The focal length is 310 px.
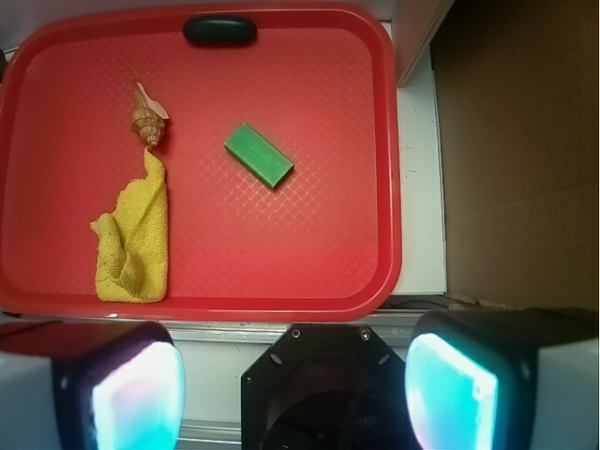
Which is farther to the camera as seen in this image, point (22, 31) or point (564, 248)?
point (22, 31)

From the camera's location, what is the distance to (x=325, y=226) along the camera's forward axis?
309mm

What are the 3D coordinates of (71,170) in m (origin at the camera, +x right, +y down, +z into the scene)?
(-0.227, -0.063, 0.316)

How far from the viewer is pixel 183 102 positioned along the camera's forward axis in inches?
12.54

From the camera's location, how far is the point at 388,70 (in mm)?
304

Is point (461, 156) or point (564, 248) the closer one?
point (564, 248)

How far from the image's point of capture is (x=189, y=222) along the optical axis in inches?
12.12

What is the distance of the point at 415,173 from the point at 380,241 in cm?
8.0

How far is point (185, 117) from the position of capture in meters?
0.32

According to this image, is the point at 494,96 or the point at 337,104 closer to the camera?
the point at 494,96

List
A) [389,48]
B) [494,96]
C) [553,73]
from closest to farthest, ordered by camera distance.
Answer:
[553,73] < [494,96] < [389,48]

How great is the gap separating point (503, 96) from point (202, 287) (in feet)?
0.98

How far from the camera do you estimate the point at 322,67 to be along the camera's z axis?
322mm

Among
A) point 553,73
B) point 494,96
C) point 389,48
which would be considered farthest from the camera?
point 389,48

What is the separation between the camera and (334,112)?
318 mm

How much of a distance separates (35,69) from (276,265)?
1.177 ft

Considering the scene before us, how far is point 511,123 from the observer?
205 millimetres

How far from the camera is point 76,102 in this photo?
32.1cm

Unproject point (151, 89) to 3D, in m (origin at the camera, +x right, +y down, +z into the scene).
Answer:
(-0.142, -0.149, 0.321)

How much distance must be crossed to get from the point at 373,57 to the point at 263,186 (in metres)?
0.18

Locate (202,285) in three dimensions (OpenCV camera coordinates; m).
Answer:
(-0.081, 0.055, 0.303)

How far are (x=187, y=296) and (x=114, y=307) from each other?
70 mm

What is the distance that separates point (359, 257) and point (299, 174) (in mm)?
102
